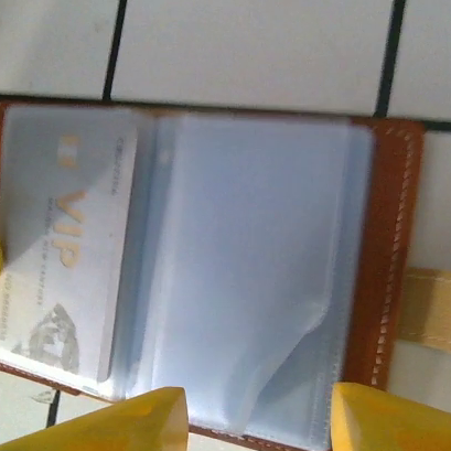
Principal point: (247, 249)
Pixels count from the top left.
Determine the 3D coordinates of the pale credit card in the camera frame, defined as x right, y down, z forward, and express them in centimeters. (-6.2, -3.2, 14.9)
